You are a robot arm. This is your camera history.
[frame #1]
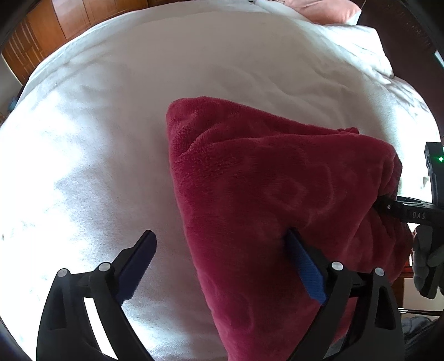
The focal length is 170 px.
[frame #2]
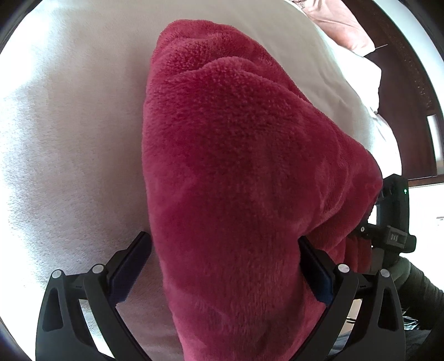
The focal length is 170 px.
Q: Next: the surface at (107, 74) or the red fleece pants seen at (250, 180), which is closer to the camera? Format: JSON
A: {"value": "red fleece pants seen at (250, 180)"}
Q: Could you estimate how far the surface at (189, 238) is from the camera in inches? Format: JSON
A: {"value_in": 2.5}
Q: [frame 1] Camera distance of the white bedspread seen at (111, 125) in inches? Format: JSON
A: {"value_in": 6.3}
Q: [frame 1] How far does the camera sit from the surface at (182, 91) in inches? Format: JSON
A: {"value_in": 6.7}
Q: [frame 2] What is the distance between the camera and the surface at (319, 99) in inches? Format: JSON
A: {"value_in": 6.8}
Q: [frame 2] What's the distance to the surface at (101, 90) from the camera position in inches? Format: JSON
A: {"value_in": 3.3}
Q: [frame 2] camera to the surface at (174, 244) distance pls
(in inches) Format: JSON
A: {"value_in": 2.5}
